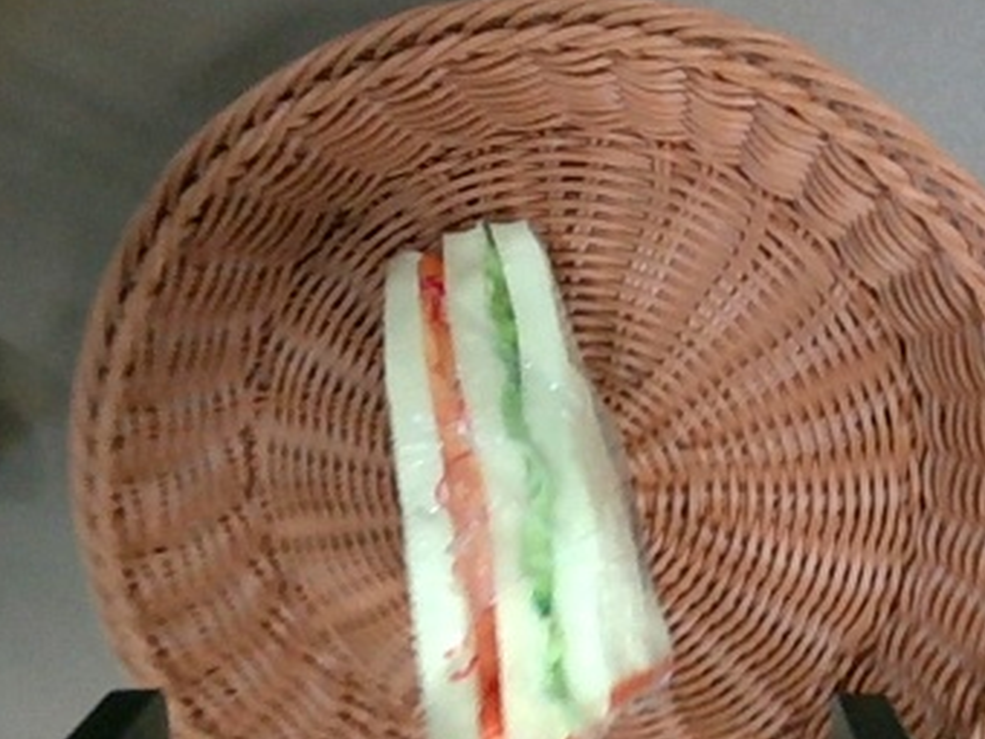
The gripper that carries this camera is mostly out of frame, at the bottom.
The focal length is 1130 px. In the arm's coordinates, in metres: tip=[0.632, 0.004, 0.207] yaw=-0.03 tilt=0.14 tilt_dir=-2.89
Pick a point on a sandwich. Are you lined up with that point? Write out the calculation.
Sandwich: pixel (505, 508)
Where the gripper would land: (610, 447)
Offset right in the picture ≈ -0.024 m
Offset up in the picture ≈ -0.010 m
Picture right, in the arm's axes = (cos(yaw), sin(yaw)) = (cos(-0.03), sin(-0.03)) = (1.000, -0.030)
Picture up, in the arm's axes = (-sin(yaw), cos(yaw)) = (0.030, 1.000)
Move = offset right × picture right + offset up × picture up = -0.024 × (1.000, -0.030) + (-0.010) × (0.030, 1.000) = (-0.024, -0.009) m
New position = tip + move = (0.632, 0.004) + (-0.024, -0.009) = (0.608, -0.005) m
Distance to move = √((-0.024)² + (-0.009)²) = 0.026 m
Lined up (within 0.02 m)? 0.026 ≥ 0.02, so no
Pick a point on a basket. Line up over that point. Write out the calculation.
Basket: pixel (876, 421)
Where the gripper would land: (610, 447)
Offset right in the picture ≈ 0.074 m
Offset up in the picture ≈ -0.007 m (measured in the arm's xy plane; from this camera angle, the point appears above the landing spot)
Picture right, in the arm's axes = (cos(yaw), sin(yaw)) = (cos(-0.03), sin(-0.03)) = (1.000, -0.030)
Picture up, in the arm's axes = (-sin(yaw), cos(yaw)) = (0.030, 1.000)
Move = offset right × picture right + offset up × picture up = 0.074 × (1.000, -0.030) + (-0.007) × (0.030, 1.000) = (0.074, -0.009) m
New position = tip + move = (0.632, 0.004) + (0.074, -0.009) = (0.706, -0.005) m
Distance to move = √(0.074² + (-0.009)²) = 0.075 m
Lined up before moving (within 0.02 m)? 0.075 ≥ 0.02, so no
